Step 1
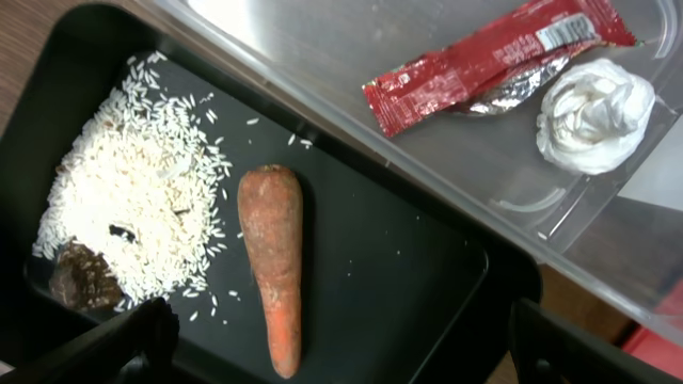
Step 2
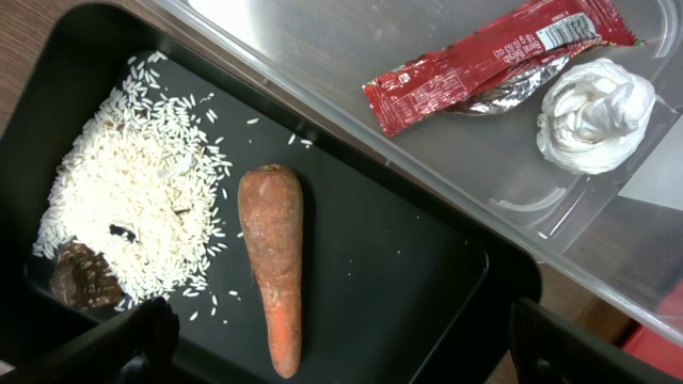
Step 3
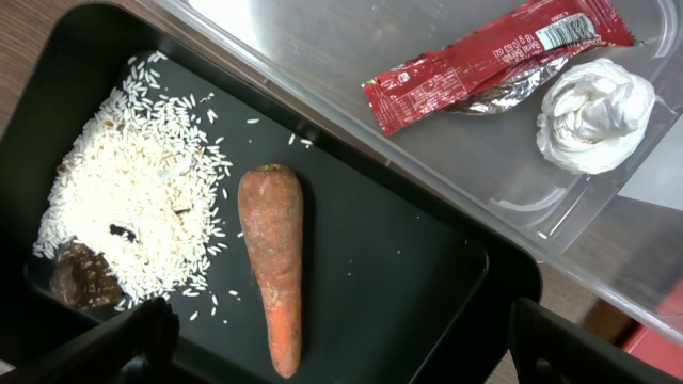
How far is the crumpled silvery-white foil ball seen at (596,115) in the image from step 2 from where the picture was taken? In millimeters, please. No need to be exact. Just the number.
159
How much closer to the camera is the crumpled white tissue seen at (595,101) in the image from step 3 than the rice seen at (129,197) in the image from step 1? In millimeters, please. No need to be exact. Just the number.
41
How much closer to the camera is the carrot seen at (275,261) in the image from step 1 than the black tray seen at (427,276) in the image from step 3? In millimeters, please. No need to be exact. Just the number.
32
